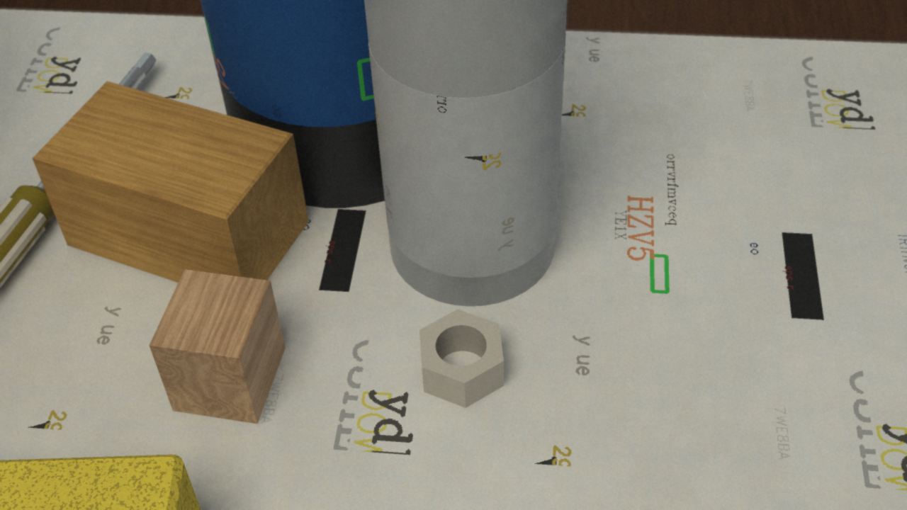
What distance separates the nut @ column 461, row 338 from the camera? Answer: It's roughly 15 in from the lens.
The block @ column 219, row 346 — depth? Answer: Around 14 in.
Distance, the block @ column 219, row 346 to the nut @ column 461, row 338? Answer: It's about 3 in.
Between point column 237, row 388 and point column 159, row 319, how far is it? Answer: About 2 in.
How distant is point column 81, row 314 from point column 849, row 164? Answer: ~11 in
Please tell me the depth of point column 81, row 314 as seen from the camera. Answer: 16 in, roughly.
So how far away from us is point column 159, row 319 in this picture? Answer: Somewhere near 16 in.
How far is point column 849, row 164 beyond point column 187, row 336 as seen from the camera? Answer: Around 4 in deeper.
